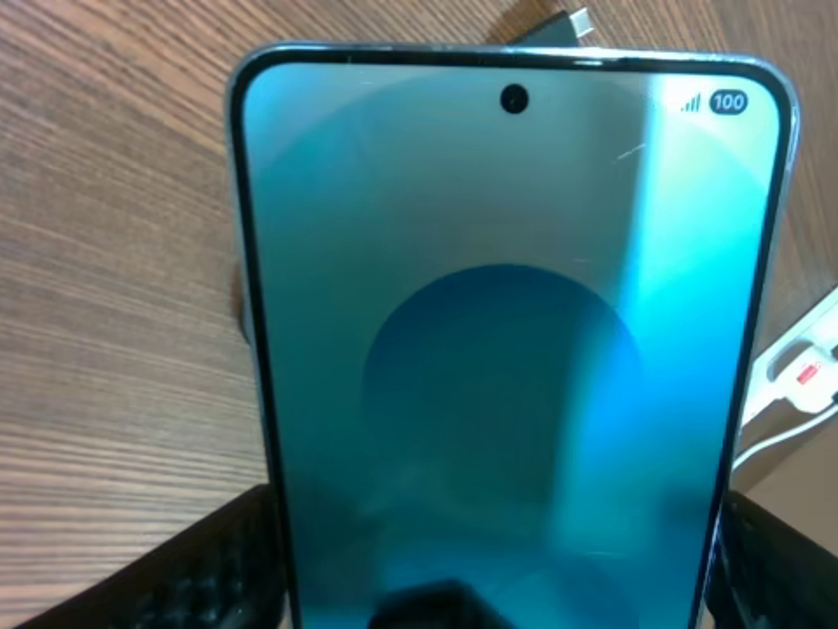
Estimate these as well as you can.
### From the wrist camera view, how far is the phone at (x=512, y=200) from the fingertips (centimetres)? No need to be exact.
~5 cm

